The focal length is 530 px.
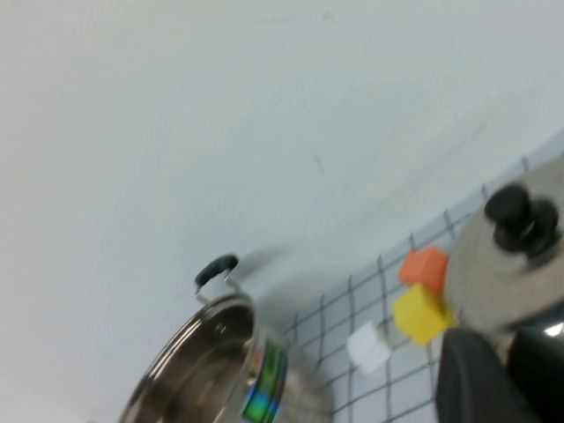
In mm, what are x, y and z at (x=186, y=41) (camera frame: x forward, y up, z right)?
(533, 180, -93)

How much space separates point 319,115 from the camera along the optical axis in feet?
1.862

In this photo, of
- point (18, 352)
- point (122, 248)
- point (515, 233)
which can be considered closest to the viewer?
point (515, 233)

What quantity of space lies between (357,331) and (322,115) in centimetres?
23.0

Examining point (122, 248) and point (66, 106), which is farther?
point (122, 248)

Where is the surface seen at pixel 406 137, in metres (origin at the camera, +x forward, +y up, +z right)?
(0.575, 0.091, 0.136)

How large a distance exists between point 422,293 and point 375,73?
0.728ft

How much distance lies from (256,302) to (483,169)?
338mm

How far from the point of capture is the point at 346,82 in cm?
54.4

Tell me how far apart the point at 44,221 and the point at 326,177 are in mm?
359

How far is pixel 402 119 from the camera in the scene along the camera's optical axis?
0.563 metres

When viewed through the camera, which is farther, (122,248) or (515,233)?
(122,248)

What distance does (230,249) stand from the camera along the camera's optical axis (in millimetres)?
683

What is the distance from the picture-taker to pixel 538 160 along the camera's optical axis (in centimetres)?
55.2

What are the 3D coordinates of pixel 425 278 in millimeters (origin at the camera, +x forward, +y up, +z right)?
(522, -54, 141)

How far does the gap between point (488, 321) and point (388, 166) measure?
0.747 feet

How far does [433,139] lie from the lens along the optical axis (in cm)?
57.3

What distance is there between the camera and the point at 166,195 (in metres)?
0.642

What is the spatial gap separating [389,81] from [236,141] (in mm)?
175

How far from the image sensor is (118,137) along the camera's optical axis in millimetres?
600

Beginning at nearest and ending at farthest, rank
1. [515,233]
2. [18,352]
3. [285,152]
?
1. [515,233]
2. [285,152]
3. [18,352]

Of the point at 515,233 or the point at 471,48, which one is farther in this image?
the point at 471,48

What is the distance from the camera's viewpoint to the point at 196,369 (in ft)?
2.069
